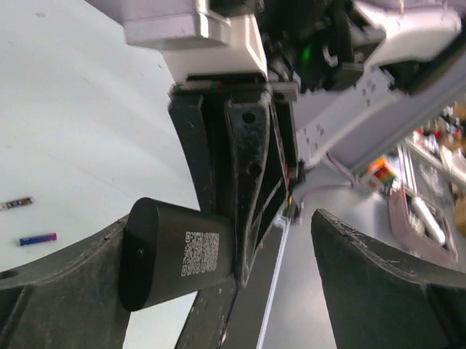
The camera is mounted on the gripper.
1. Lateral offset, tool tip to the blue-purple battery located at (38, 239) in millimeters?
left: 260 mm
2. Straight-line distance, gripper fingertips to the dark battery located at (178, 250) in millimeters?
~32 mm
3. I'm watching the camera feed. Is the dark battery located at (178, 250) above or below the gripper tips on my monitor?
below
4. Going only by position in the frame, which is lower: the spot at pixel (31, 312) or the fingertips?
the spot at pixel (31, 312)
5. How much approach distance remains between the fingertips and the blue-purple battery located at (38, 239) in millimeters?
~122 mm
